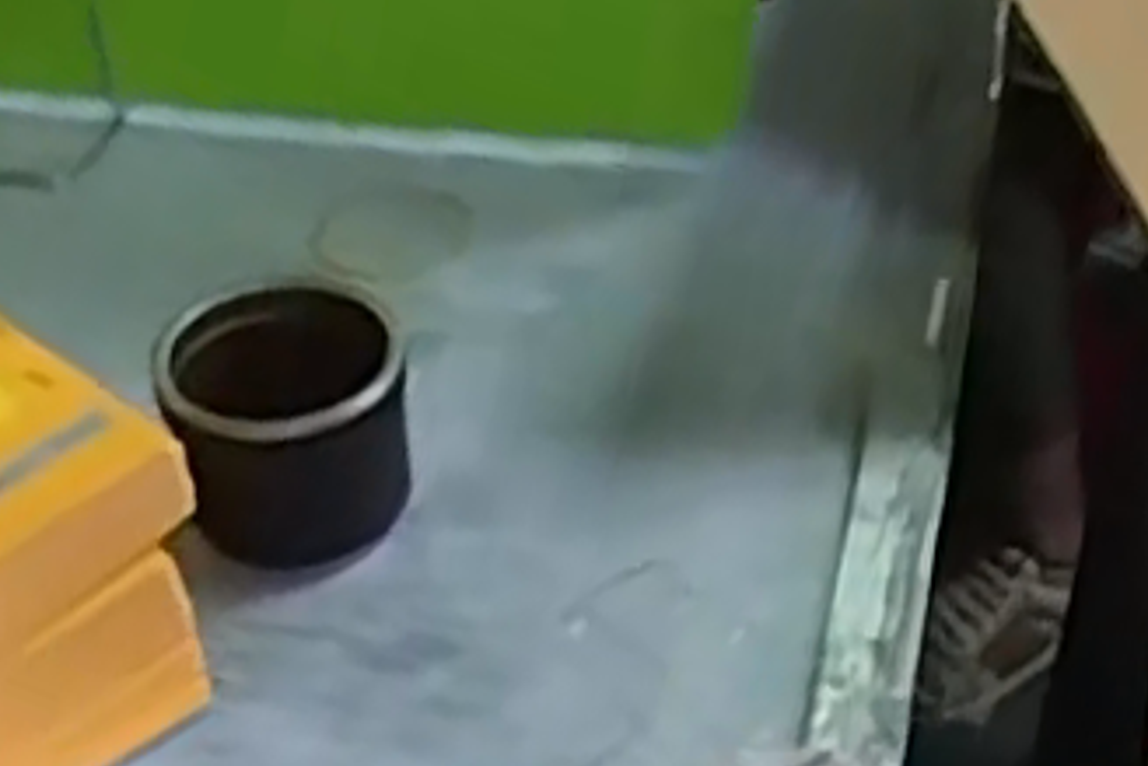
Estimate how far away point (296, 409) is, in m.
0.514
